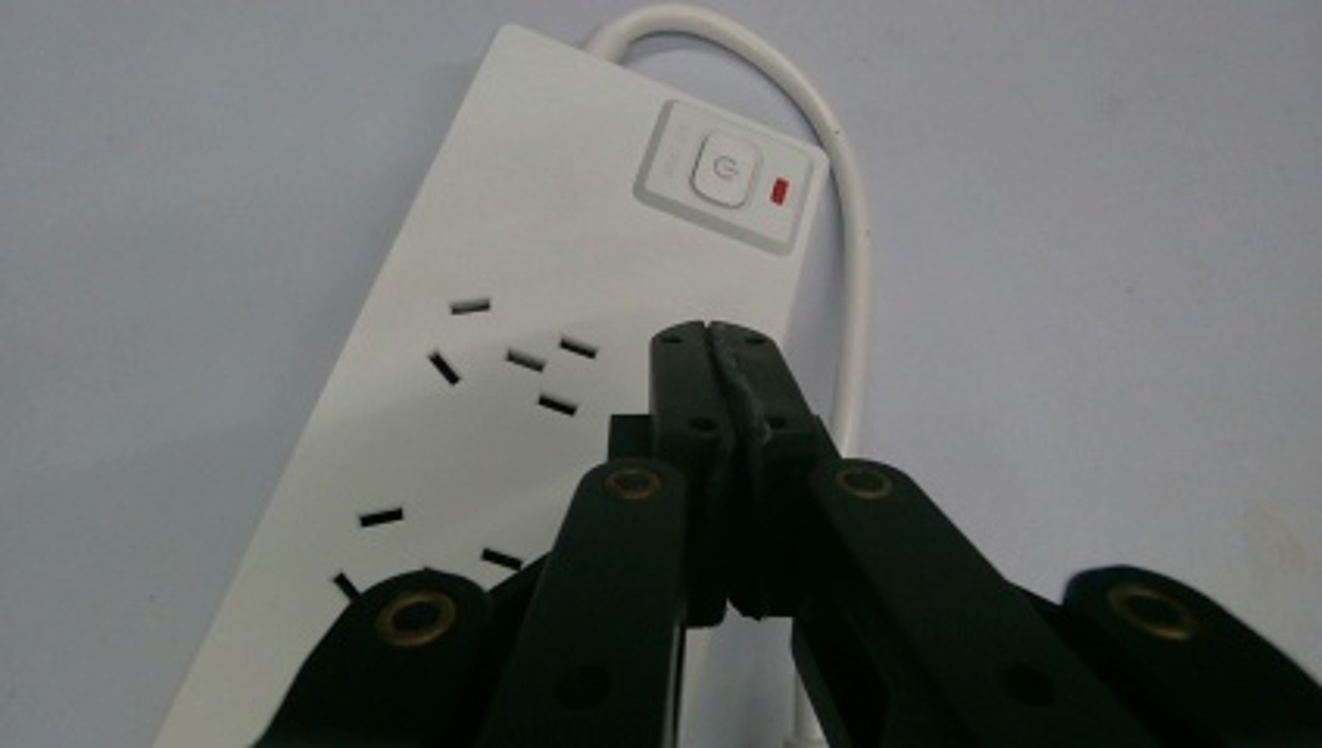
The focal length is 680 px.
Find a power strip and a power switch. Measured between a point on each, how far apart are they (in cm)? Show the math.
Power strip: at (612, 216), depth ≈ 14.9 cm
Power switch: at (728, 160), depth ≈ 15.7 cm
Offset in the image plane ≈ 3.0 cm
Depth offset = 15.7 - 14.9 = 0.8 cm
Distance = √(offset in the image plane² + depth offset²) = √(3.0² + 0.8²) = 3.1 cm
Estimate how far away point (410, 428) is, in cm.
12.9
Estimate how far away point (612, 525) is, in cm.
6.8
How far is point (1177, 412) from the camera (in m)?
0.196
